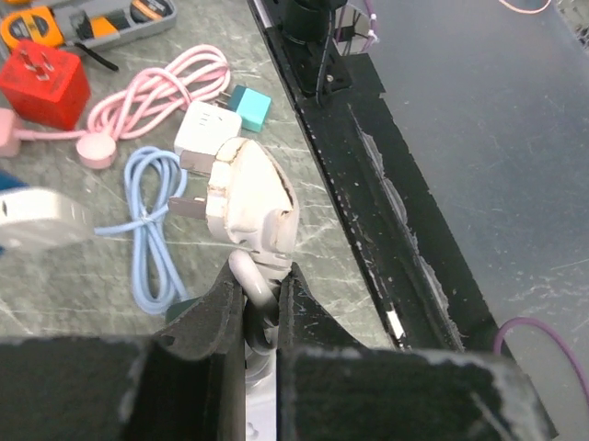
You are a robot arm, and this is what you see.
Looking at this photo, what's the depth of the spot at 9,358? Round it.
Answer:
About 3 centimetres from the camera.
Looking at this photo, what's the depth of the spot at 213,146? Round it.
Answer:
About 39 centimetres from the camera.
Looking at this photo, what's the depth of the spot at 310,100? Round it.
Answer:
About 51 centimetres from the camera.
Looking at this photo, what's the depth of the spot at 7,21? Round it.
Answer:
About 43 centimetres from the camera.
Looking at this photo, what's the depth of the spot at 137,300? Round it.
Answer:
About 38 centimetres from the camera.
